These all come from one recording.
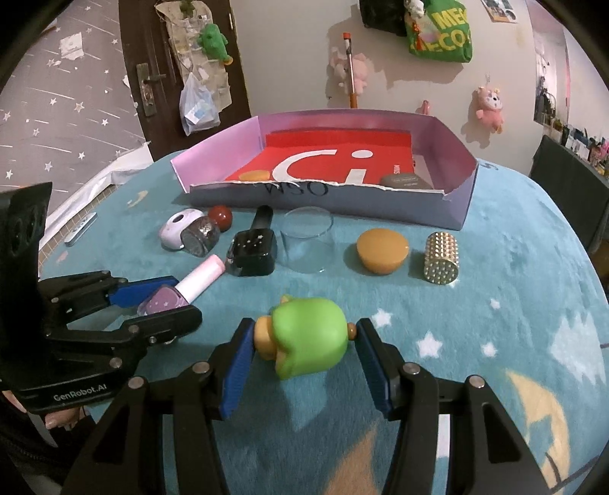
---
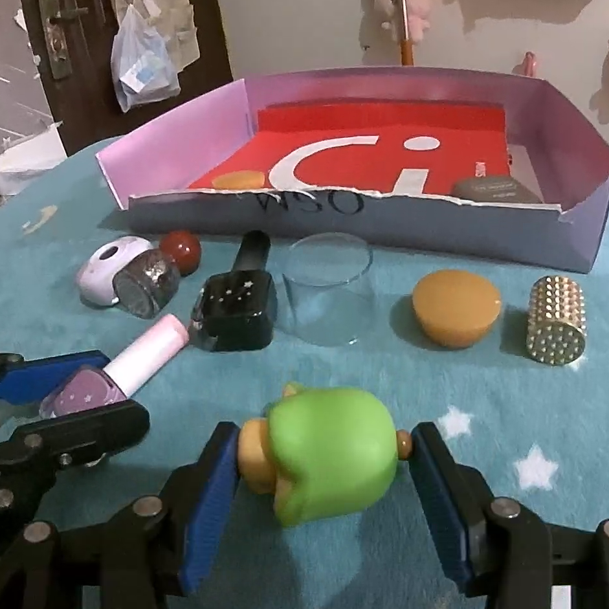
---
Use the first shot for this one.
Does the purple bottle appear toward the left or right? left
